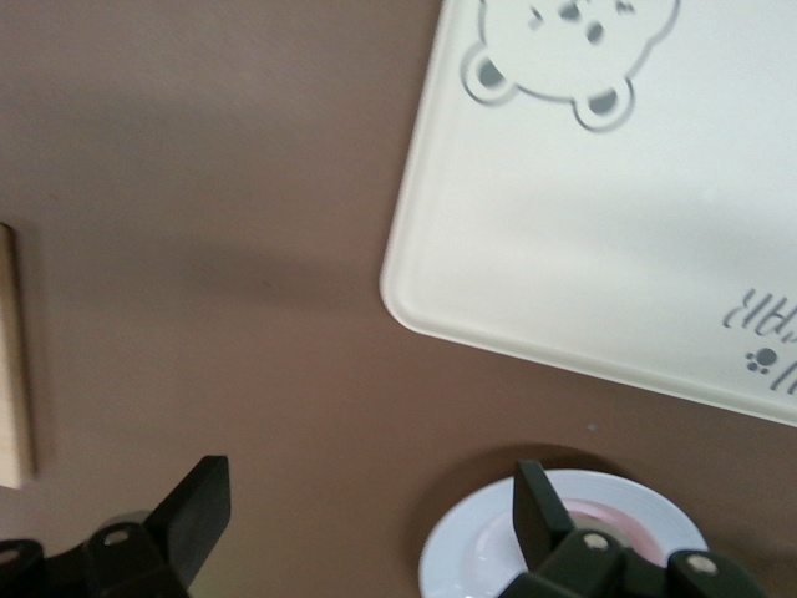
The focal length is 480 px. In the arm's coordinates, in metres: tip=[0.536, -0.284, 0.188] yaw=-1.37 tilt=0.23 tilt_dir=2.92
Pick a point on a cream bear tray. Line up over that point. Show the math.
Cream bear tray: at (595, 223)
Where the gripper would land: (412, 313)
Gap right in the image ≈ 0.120 m
Gap up in the image ≈ 0.063 m
Image right, in the arm's axes = (cos(yaw), sin(yaw)) = (cos(-1.37), sin(-1.37)) = (0.199, -0.980)
Image up, in the arm's axes = (-sin(yaw), cos(yaw)) = (0.980, 0.199)
Move = gap right × image right + gap up × image up = 0.120 × (0.199, -0.980) + 0.063 × (0.980, 0.199) = (0.086, -0.105) m
Goal = tip + move = (0.536, -0.284) + (0.086, -0.105) = (0.622, -0.389) m
Length of the move = √(0.086² + (-0.105)²) = 0.136 m
Lined up to begin with (within 0.02 m)? 0.136 ≥ 0.02, so no
